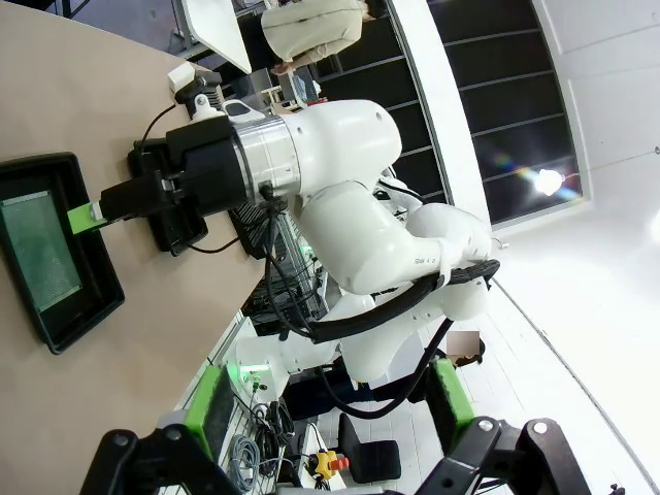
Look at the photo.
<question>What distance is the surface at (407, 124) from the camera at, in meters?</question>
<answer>4.909</answer>
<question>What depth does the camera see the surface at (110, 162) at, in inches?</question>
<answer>18.1</answer>
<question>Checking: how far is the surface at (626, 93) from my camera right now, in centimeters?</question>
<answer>311.4</answer>
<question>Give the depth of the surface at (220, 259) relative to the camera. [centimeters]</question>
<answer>75.5</answer>
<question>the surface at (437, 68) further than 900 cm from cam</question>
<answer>no</answer>
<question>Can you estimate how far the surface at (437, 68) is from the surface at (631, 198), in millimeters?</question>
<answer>3105</answer>
